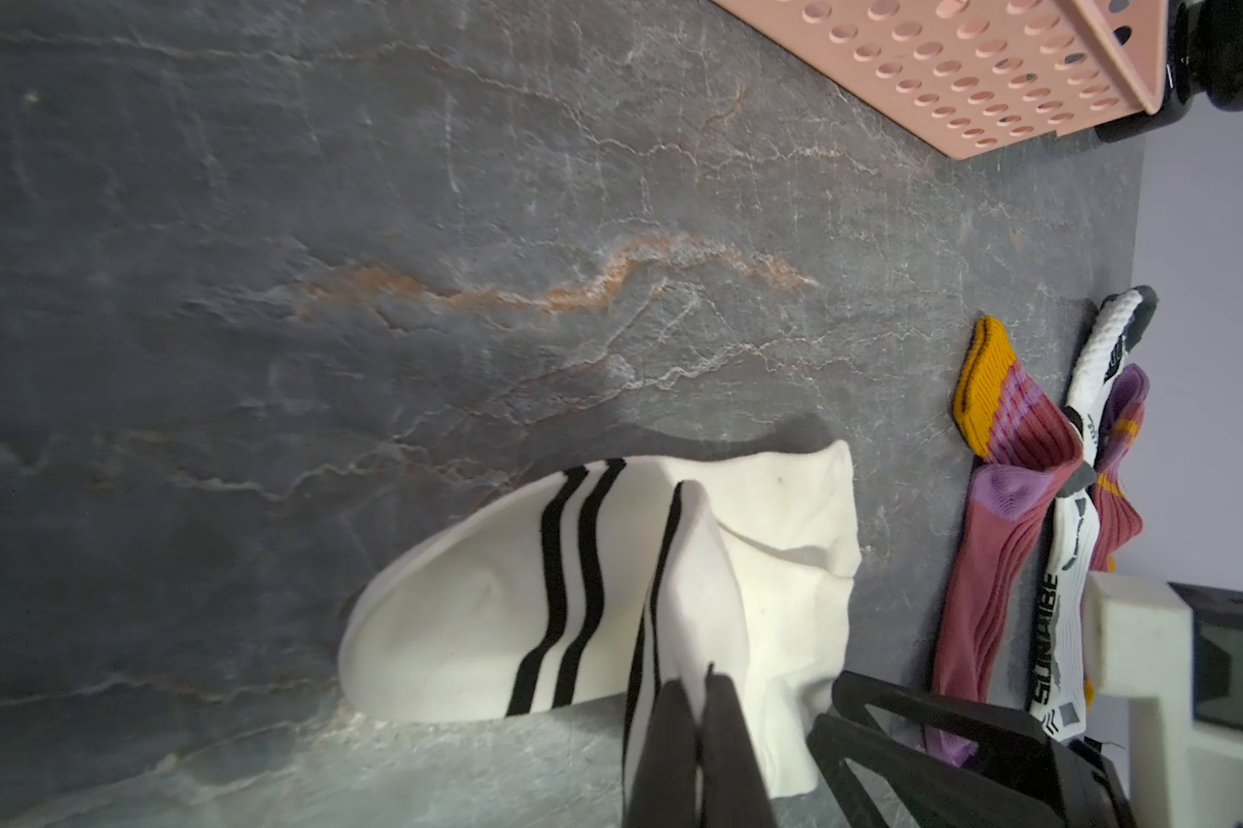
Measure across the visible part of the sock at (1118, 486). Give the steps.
Physical size: about 16.1 cm
Edge pixels: (1116, 550), (1123, 369)
Size in pixels = sqrt((1123 - 1116)^2 + (550 - 369)^2) = 181 px
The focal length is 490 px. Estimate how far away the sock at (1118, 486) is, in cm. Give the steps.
Distance from the camera = focal length * physical size / size in pixels = 490 * 16.1 / 181 = 43.6 cm
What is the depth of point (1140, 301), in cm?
42.4
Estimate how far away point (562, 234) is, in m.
0.141
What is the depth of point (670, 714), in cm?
7.7
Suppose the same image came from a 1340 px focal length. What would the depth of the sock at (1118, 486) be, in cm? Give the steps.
Distance from the camera = focal length * physical size / size in pixels = 1340 * 16.1 / 181 = 119.2 cm
